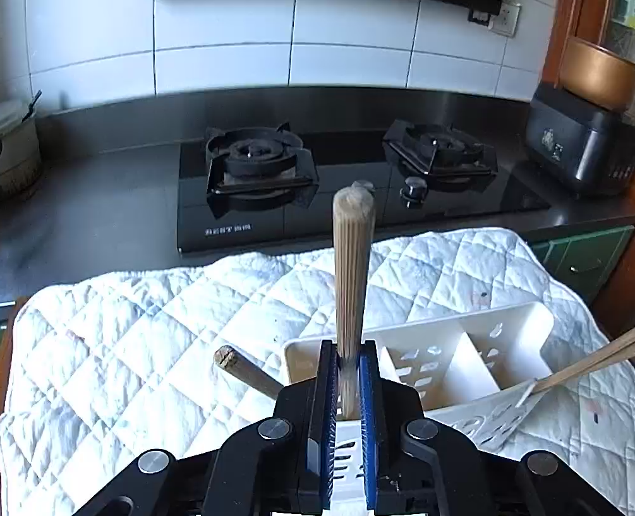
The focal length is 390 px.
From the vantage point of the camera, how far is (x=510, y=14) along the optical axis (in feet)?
2.929

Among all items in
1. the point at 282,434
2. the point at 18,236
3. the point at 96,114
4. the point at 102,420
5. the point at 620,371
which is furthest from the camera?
the point at 96,114

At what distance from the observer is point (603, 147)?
0.708 meters

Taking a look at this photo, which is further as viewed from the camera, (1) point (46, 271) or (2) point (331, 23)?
(2) point (331, 23)

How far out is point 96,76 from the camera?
739 millimetres

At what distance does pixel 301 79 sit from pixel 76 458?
2.989ft

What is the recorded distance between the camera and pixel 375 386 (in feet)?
0.313

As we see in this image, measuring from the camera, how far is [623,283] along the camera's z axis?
0.900 meters

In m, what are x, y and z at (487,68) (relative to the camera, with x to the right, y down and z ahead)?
(0.507, -0.580, 1.004)

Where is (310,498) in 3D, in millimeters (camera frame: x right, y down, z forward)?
(-2, 47, 66)

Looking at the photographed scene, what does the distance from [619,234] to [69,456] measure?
3.842 feet

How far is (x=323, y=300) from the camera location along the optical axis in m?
0.453

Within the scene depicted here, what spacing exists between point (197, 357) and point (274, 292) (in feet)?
0.415

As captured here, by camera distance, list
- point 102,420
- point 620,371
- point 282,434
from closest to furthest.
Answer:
point 282,434
point 102,420
point 620,371

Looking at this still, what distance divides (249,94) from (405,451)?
36.42 inches

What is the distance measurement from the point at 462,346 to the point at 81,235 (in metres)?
0.592

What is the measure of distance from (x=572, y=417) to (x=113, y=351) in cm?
49.8

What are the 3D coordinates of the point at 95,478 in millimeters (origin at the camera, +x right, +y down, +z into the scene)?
(-198, 190, 259)

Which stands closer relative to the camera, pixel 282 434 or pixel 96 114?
pixel 282 434

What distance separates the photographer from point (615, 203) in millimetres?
821

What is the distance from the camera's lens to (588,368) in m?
0.198

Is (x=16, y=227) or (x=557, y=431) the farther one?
(x=16, y=227)

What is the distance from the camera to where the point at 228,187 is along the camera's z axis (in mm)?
676
